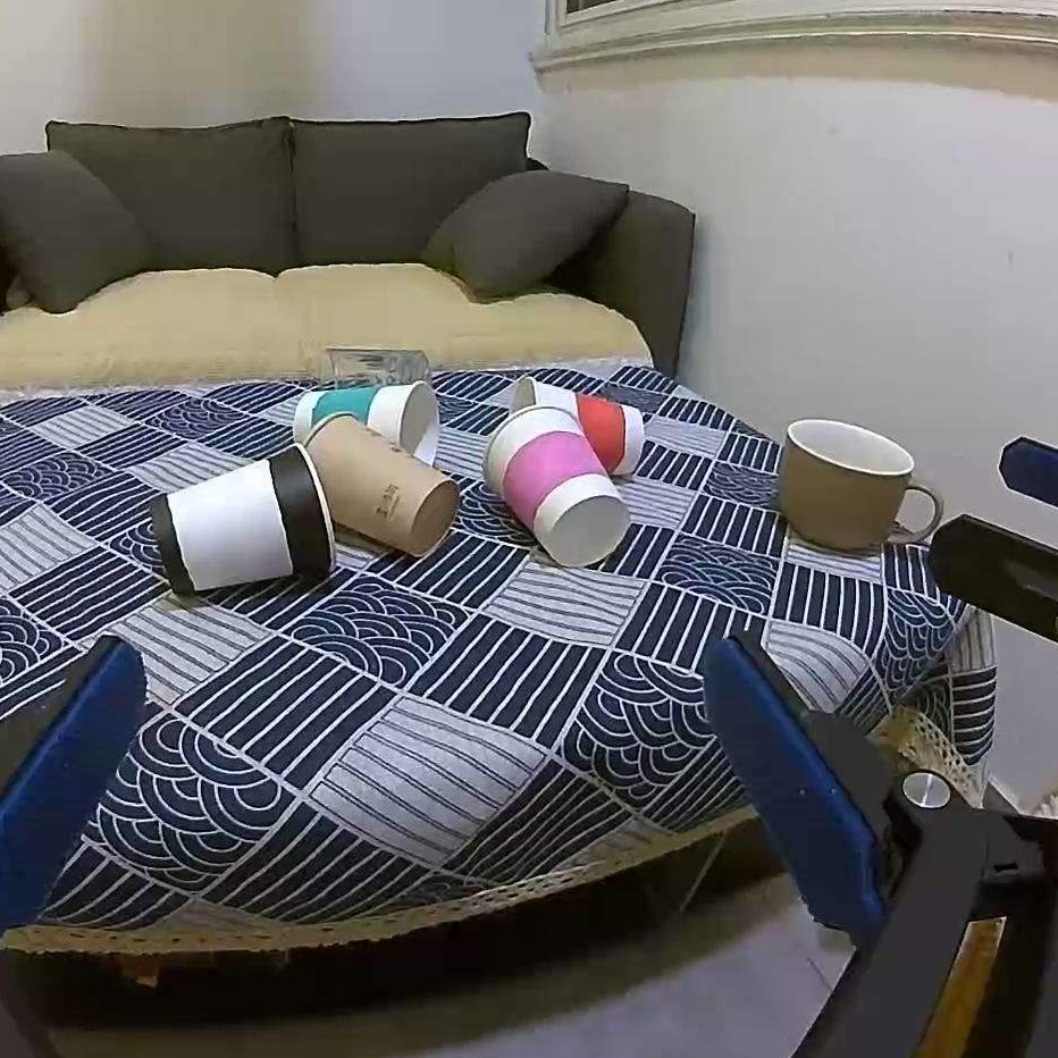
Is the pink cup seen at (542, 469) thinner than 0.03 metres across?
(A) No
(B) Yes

A

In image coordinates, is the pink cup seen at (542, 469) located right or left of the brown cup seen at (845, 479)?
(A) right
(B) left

B

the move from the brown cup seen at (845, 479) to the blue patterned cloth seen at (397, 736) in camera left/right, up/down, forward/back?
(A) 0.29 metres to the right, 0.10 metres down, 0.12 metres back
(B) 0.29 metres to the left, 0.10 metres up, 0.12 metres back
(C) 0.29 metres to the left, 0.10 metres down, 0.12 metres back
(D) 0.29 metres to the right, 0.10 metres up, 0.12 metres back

C

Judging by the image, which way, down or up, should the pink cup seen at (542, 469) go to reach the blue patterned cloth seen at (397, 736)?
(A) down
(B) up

A

